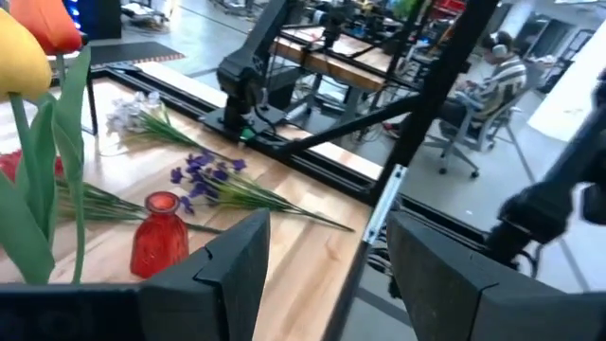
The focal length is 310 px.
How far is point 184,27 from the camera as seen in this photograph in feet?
13.50

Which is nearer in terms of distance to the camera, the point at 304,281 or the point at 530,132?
the point at 304,281

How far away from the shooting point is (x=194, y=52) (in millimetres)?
3486

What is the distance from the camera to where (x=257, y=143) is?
0.66m

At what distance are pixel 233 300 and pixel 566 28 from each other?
6333mm

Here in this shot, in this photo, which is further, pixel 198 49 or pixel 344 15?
pixel 198 49

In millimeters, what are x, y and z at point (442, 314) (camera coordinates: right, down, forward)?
(33, 34, 72)

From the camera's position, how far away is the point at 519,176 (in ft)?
10.67

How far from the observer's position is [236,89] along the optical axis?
24.64 inches

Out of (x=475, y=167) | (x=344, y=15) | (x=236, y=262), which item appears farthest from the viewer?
(x=475, y=167)

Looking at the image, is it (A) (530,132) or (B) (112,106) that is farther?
(A) (530,132)

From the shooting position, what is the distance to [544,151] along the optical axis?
13.767 feet

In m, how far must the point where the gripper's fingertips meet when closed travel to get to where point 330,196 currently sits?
0.51

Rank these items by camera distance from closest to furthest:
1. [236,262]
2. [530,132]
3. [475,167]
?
[236,262], [475,167], [530,132]

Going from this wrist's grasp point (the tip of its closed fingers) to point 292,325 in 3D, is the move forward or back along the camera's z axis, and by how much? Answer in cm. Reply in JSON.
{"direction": "forward", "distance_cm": 26.6}

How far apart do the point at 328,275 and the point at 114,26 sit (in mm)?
3760

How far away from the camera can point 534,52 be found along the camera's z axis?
4819mm

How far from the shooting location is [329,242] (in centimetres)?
50.8

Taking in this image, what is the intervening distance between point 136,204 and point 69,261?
11.9cm

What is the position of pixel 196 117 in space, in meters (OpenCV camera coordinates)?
(-0.248, -0.125, 0.700)

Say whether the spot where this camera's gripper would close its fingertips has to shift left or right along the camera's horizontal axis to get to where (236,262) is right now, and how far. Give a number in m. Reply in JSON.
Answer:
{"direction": "left", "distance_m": 0.026}

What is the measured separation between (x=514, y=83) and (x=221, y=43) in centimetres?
344.2

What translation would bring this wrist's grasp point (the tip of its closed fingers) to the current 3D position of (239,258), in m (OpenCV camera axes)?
(-0.025, 0.001, -0.039)

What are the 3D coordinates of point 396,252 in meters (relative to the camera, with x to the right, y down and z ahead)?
(0.029, 0.025, 0.097)

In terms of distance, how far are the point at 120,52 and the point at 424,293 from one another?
3.61 m

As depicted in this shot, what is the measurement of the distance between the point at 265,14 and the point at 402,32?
1114 mm

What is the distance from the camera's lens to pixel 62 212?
1.351 ft
